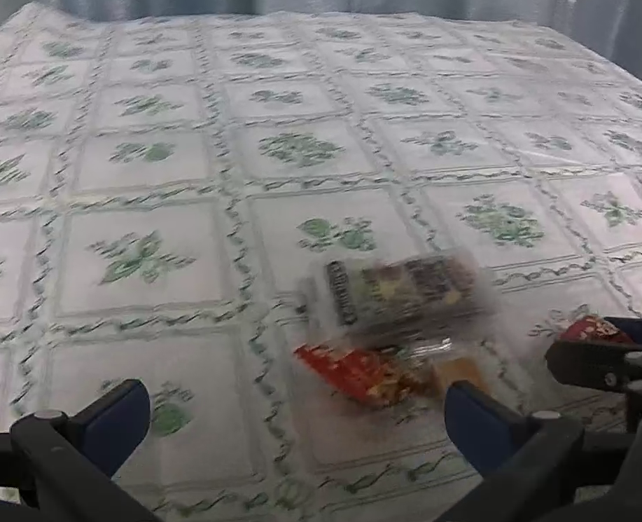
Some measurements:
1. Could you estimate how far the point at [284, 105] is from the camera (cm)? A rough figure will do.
39 centimetres.
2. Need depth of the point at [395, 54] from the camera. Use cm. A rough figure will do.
50 centimetres.
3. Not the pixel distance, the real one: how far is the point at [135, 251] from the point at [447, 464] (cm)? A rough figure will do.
18 centimetres.
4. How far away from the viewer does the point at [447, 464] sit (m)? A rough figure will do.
0.18 metres.
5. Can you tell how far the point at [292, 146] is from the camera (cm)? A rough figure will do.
34 centimetres.
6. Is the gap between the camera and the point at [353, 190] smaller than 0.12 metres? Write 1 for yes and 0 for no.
0
